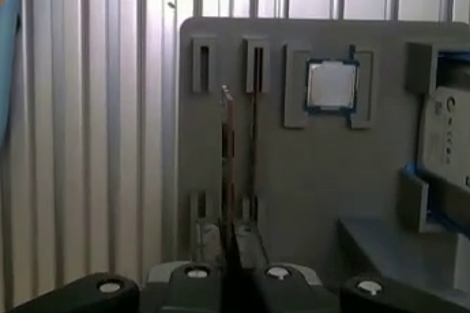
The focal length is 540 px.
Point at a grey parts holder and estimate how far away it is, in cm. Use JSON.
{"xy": [329, 166], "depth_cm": 38.8}
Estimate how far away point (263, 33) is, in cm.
37.6
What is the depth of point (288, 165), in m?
0.387
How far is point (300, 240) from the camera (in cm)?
39.4
